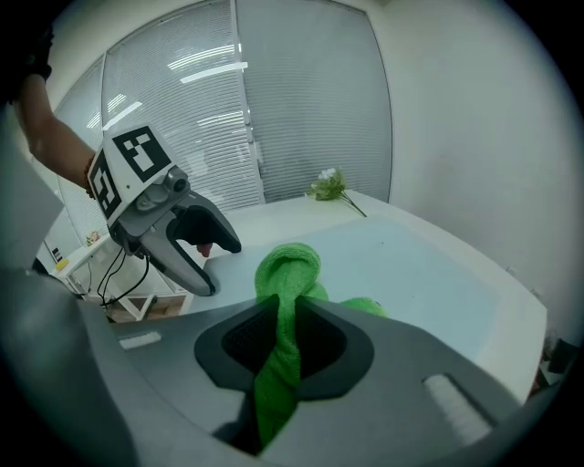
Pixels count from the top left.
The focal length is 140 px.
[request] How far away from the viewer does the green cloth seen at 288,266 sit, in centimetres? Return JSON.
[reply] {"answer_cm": 10.8}
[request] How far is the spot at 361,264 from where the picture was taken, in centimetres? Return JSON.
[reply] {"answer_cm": 14.6}
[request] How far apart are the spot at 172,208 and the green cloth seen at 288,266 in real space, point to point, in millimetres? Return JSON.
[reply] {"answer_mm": 153}
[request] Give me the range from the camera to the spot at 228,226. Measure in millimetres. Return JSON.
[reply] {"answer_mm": 196}
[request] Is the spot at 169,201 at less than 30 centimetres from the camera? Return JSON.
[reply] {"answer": true}
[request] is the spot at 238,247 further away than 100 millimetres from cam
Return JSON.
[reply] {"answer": true}
